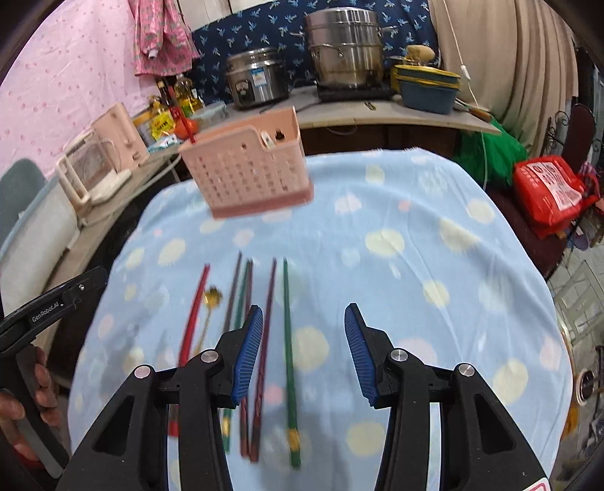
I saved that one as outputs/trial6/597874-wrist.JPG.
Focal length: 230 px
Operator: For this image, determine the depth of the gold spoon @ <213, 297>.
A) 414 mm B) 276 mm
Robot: B
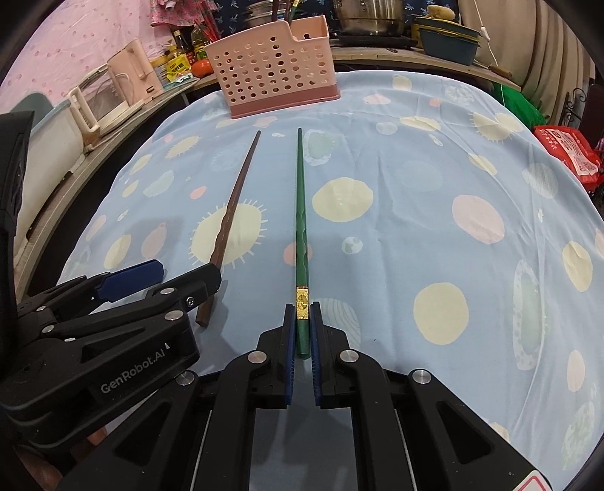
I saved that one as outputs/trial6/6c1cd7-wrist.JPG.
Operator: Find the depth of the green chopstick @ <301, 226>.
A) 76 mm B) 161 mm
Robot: B
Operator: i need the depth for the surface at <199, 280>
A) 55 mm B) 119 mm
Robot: B
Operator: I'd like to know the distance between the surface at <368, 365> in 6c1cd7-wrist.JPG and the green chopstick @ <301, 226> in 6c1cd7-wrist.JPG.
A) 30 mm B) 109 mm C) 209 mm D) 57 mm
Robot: B
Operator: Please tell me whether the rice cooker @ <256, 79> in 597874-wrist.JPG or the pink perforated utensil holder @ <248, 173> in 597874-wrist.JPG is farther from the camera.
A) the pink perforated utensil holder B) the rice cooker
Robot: B
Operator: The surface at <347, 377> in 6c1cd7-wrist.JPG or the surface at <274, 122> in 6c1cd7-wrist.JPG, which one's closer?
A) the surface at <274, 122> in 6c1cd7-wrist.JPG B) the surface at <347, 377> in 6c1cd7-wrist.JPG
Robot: B
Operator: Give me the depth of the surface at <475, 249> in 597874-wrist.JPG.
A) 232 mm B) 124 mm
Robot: A
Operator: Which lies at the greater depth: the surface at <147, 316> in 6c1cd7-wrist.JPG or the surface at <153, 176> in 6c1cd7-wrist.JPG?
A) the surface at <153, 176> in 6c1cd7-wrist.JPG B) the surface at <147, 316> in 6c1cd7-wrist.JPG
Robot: A
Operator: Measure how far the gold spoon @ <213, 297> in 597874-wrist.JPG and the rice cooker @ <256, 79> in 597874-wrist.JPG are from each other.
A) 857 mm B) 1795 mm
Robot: A
